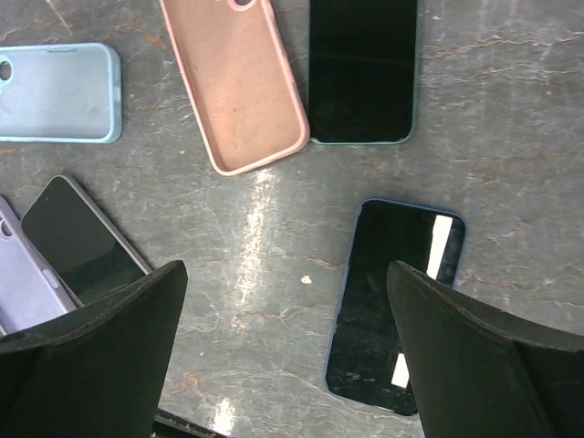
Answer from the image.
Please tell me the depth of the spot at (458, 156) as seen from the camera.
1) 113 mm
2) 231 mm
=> 2
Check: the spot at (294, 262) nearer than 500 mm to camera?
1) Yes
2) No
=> 1
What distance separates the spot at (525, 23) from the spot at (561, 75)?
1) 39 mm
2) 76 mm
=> 1
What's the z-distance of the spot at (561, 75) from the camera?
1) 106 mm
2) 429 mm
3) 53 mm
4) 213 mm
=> 4
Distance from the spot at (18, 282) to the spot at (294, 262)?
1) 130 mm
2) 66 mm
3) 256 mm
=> 3
